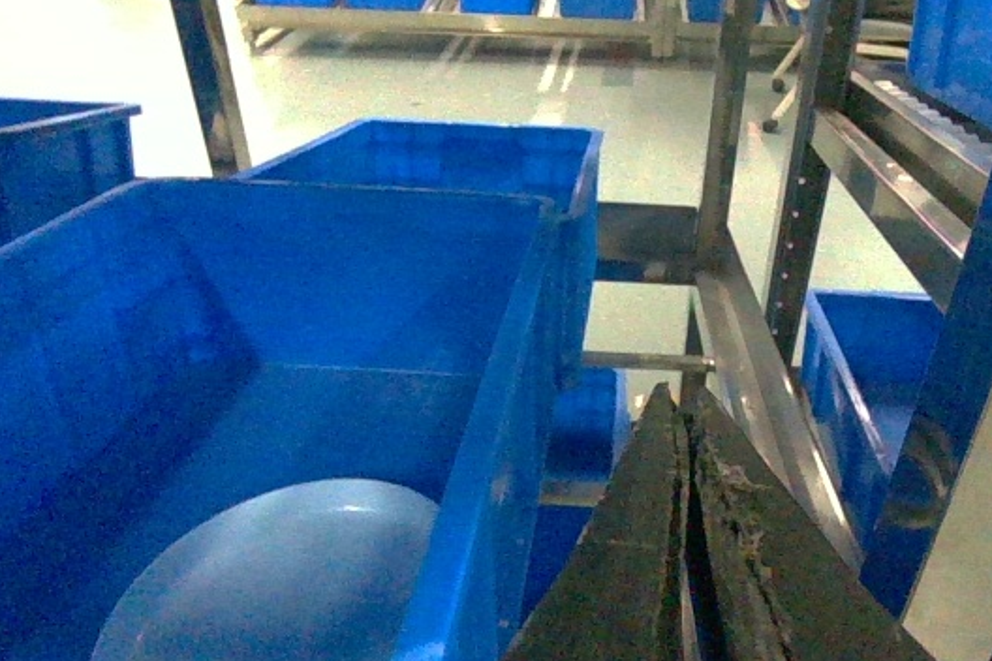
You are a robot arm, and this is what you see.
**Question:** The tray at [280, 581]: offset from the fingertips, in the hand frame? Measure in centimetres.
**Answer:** 20.0 centimetres left, 31.5 centimetres down and 19.2 centimetres forward

